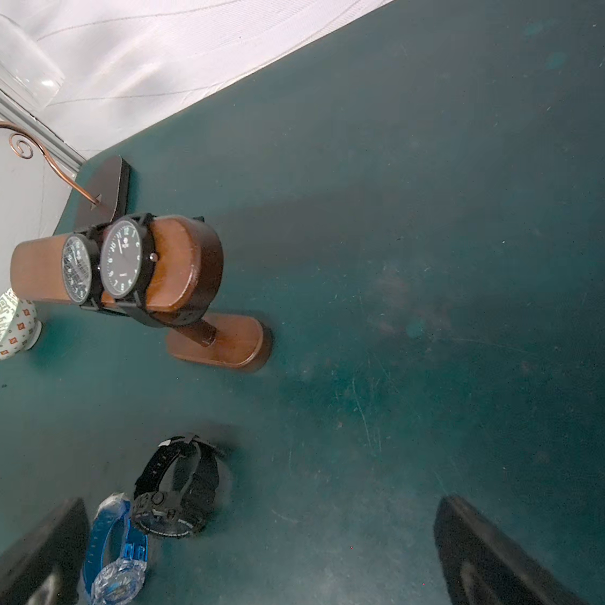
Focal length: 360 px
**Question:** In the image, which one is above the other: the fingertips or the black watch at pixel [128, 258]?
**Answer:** the black watch at pixel [128, 258]

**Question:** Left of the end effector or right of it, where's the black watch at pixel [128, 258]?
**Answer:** left

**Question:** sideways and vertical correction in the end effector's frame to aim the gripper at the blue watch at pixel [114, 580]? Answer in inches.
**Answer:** 4.4in to the left / 8.3in down

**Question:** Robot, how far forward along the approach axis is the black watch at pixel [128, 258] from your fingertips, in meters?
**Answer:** 0.123m

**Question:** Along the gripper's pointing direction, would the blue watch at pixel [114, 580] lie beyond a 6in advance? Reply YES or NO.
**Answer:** NO

